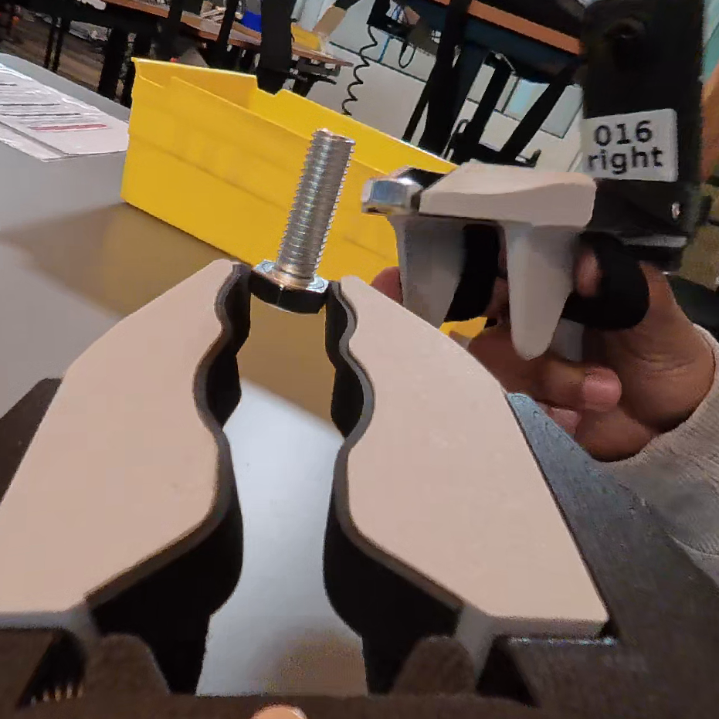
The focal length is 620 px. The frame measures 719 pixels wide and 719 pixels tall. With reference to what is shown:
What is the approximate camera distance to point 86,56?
4.62 metres

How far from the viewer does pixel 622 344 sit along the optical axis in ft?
0.85

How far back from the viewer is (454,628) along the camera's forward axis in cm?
6.7

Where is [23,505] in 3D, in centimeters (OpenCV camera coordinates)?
(-4.1, 1.8, 7.2)

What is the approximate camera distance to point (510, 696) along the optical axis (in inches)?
2.54

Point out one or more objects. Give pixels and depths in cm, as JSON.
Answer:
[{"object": "yellow bin", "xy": [230, 144], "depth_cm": 40.8}, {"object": "bolt", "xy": [310, 216], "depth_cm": 12.7}]

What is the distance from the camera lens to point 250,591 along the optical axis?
0.21 m

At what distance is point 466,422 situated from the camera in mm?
90

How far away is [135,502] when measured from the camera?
7.4 cm

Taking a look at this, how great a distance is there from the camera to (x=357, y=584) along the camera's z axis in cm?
7.4
